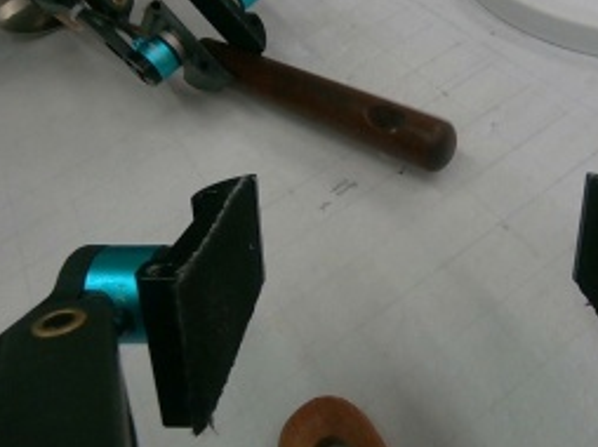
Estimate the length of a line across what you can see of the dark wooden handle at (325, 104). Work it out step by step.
True span ≈ 1.6 cm
Edges: (318, 124), (334, 82)
Apparent span = √((334 - 318)² + (124 - 82)²) = 45 px
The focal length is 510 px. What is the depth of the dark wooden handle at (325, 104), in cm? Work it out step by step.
Distance from the camera = focal length × true span / apparent span = 510 × 1.6 / 45 = 18.1 cm
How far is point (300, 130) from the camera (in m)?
0.204
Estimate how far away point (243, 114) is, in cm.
21.7
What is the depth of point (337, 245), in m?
0.167
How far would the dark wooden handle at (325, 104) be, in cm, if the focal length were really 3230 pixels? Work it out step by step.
Distance from the camera = focal length × true span / apparent span = 3230 × 1.6 / 45 = 114.8 cm
